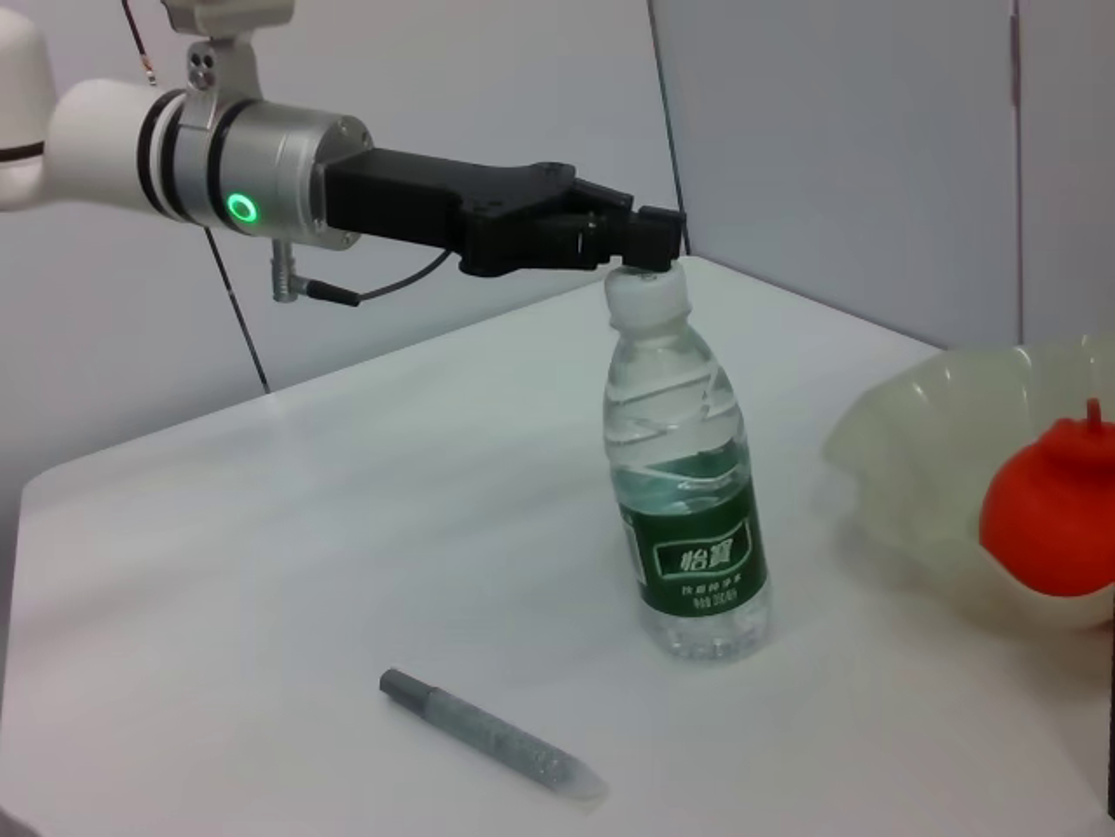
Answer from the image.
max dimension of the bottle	176 millimetres
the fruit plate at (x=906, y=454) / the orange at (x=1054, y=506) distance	101 millimetres
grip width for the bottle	59 millimetres
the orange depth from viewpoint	441 millimetres
